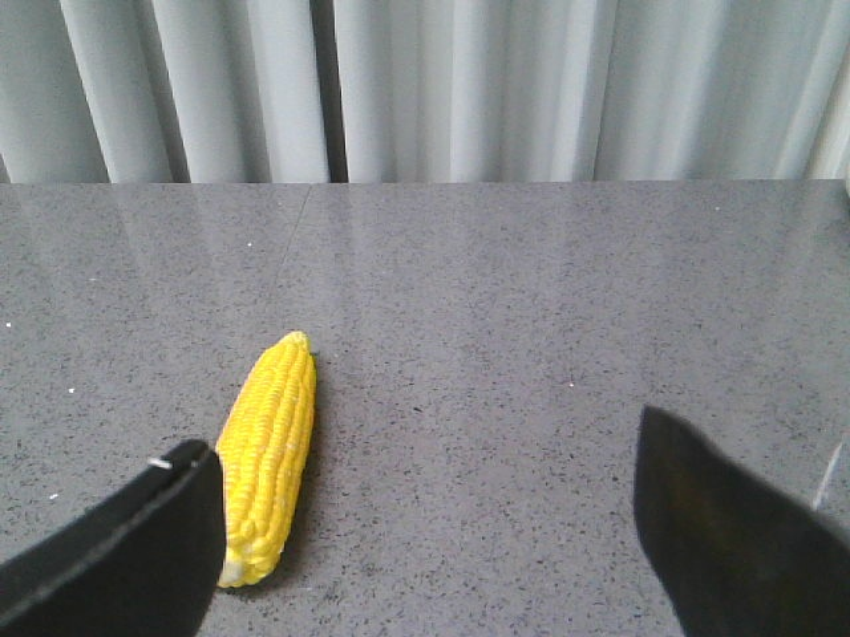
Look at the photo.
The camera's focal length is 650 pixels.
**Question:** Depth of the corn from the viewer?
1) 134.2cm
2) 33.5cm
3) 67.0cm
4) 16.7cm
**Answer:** 2

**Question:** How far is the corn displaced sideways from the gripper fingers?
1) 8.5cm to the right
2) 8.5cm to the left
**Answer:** 2

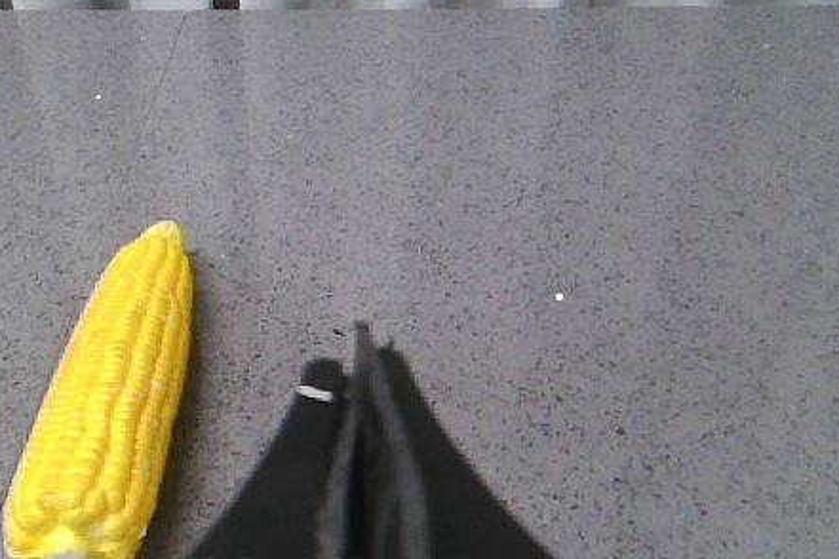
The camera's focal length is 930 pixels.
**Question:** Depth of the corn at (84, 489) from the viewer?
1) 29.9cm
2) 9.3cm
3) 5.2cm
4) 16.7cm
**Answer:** 1

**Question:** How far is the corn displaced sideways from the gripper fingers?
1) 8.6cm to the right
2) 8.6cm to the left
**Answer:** 2

